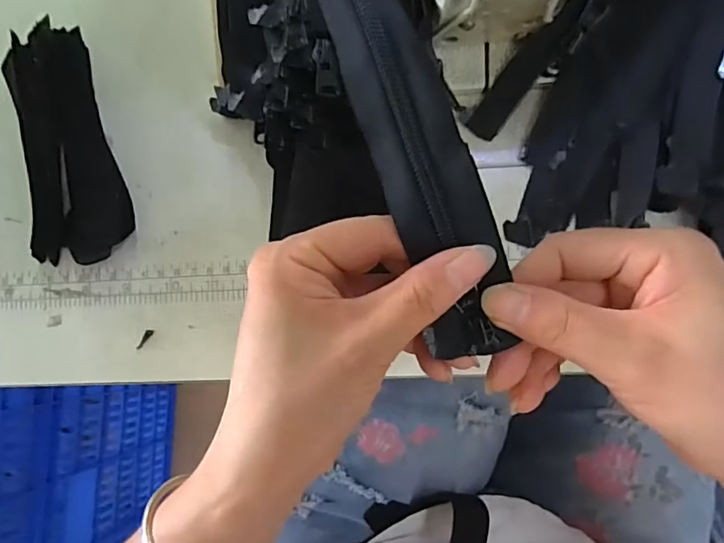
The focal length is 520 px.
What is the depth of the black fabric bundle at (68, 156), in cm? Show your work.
Edge pixels: (46, 16), (86, 264)
Physical span ≈ 14.5 cm
Span in pixels = √((86 - 46)² + (264 - 16)²) = 251 px
Depth = focal length · physical span / span in pixels = 520 · 14.5 / 251 = 30.0 cm
